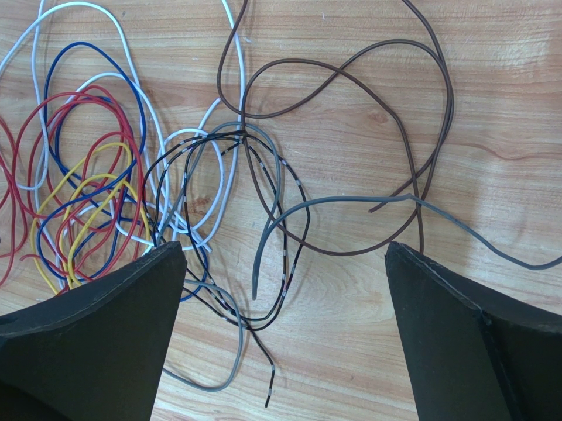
By my estimate, pixel (222, 368) is 22.4 cm from the camera.
The range from the camera to pixel (8, 28) is 25.5 cm.
Pixel (492, 271) sits 17.2 cm from the camera.
From pixel (492, 271) to pixel (514, 301) it is 9.7 cm.
The camera depth at pixel (147, 399) is 11.2 cm.
In this image, pixel (79, 103) is behind pixel (514, 301) by roughly 15.2 cm.
The camera depth at pixel (489, 385) is 7.2 cm.
